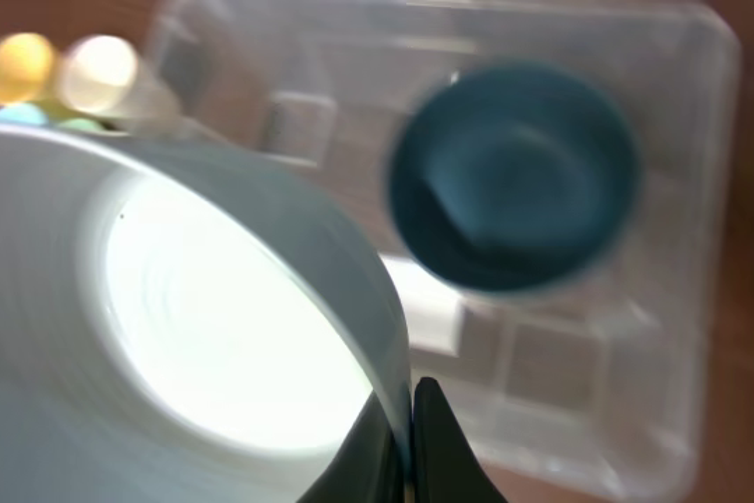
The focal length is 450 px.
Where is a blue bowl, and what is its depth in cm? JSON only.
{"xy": [513, 176], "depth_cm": 34.2}
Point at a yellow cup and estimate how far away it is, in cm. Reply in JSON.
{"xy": [17, 70], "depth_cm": 45.5}
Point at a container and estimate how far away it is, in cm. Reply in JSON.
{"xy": [302, 77], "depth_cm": 46.3}
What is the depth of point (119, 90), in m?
0.453
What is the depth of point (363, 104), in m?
0.441
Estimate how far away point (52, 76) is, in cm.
44.6
